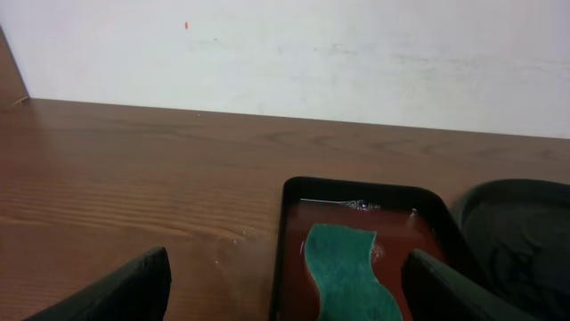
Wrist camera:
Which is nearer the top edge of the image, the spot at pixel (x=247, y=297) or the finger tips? the finger tips
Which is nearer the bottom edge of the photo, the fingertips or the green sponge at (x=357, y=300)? the green sponge at (x=357, y=300)
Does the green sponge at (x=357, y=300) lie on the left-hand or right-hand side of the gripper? right
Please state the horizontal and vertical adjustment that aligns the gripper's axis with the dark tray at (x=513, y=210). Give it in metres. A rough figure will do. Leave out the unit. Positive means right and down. (+0.30, +0.16)
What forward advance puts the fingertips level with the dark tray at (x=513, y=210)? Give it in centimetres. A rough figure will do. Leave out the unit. 25
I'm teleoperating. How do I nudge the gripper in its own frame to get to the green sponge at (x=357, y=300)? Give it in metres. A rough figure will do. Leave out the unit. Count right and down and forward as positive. (+0.06, +0.13, +0.09)
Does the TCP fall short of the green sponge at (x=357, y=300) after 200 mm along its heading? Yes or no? no
